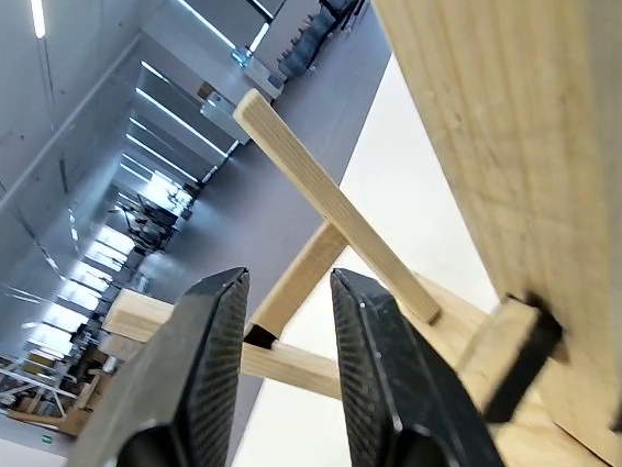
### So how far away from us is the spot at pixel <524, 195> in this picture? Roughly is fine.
3in or so.

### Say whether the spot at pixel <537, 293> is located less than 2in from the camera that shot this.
no

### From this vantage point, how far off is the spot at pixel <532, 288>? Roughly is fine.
Looks like 3in.

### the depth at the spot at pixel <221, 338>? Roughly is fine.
I'd say 3in.

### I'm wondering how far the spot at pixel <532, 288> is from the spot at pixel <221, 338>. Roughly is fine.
Straight line: 3in.

